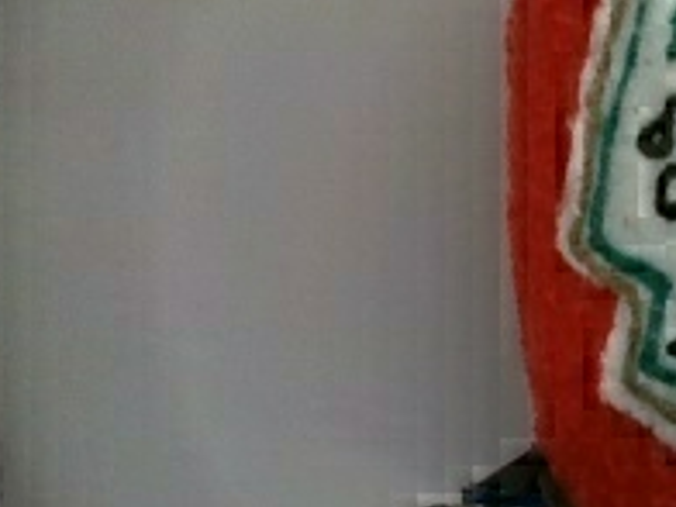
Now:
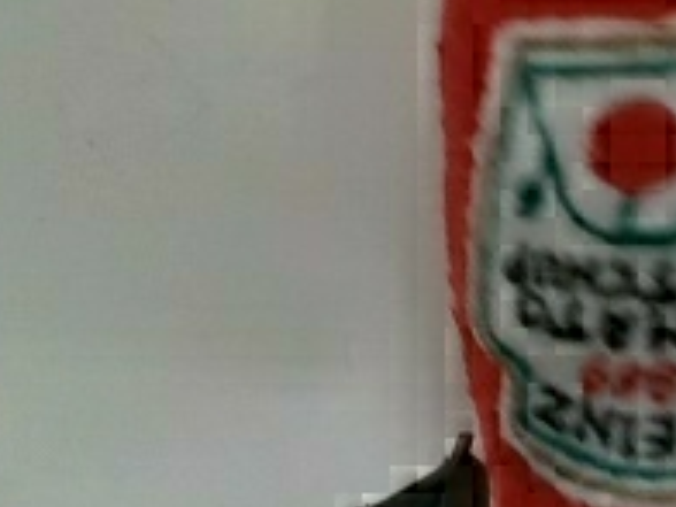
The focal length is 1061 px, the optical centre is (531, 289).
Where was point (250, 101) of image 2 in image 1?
out of view
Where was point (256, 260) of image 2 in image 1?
out of view
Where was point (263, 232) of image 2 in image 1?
out of view
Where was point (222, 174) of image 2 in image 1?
out of view
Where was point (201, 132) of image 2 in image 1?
out of view
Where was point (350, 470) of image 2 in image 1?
out of view
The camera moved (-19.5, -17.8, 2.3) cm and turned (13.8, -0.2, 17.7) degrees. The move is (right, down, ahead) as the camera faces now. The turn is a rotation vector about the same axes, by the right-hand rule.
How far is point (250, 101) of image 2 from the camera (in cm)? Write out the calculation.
Same point in image 1: out of view, so can't triangulate
Estimated depth ≈ 20.4 cm
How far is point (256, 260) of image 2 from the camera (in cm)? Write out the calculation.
Same point in image 1: out of view, so can't triangulate
Estimated depth ≈ 20.2 cm
